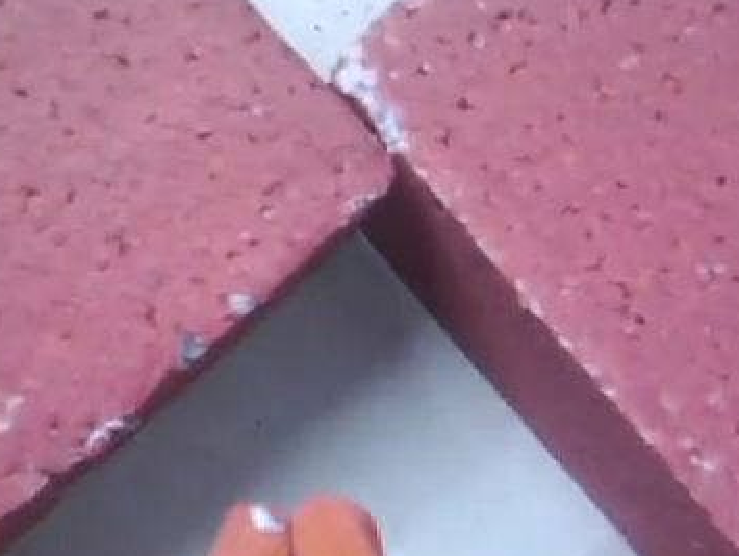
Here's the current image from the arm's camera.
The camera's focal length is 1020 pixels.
Prompt: Pick the nearer of point column 159, row 148 and point column 531, row 342.
Response: point column 159, row 148

Prompt: Pick the nearer of point column 261, row 532 and point column 600, row 157.
Response: point column 261, row 532

Prompt: Point column 402, row 205 — depth in centimeters?
Response: 15.5 cm

Prompt: Distance of point column 200, row 7 from camera < 30 cm?
Response: yes

Prompt: Find out if point column 271, row 88 is farther than 9 cm from the camera
Response: yes

Prompt: Give an estimate of the distance between point column 200, row 7 and point column 261, row 532. I need it in centimeters.
Response: 7.1 cm

